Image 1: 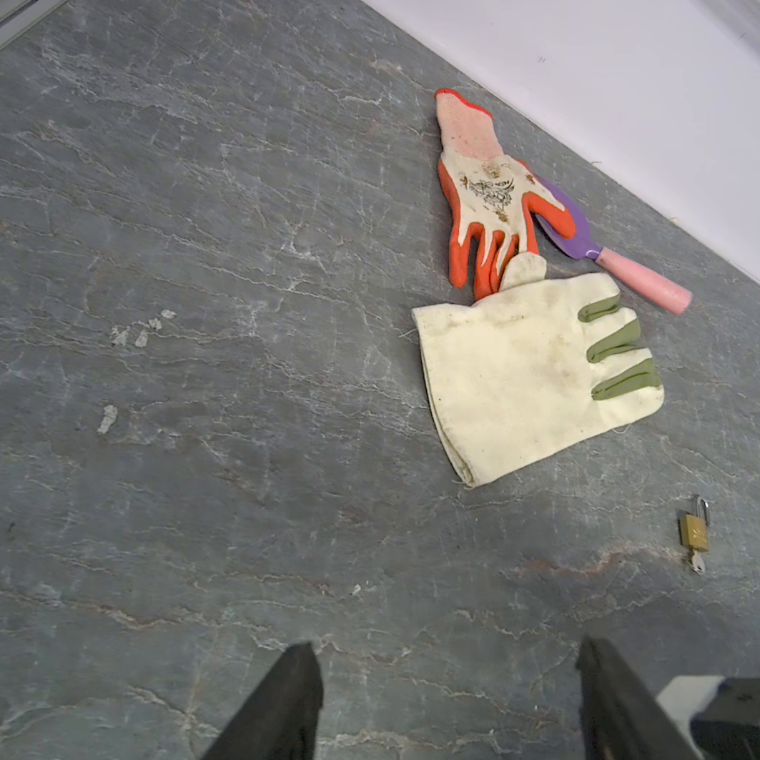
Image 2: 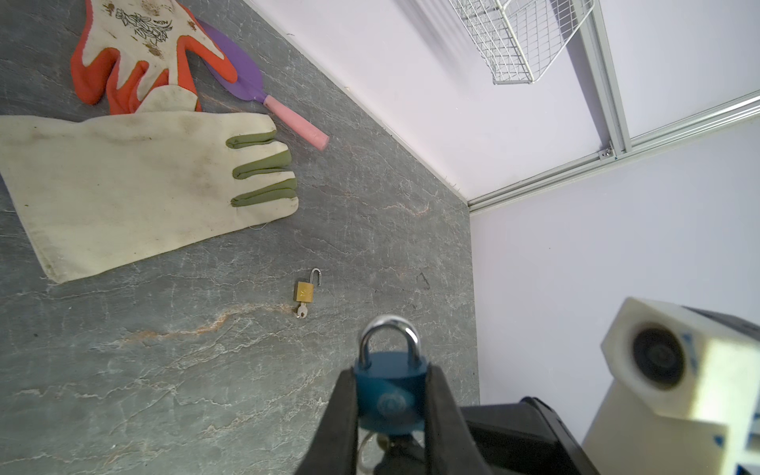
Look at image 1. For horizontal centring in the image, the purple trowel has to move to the left.
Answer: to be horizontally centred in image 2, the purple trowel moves right.
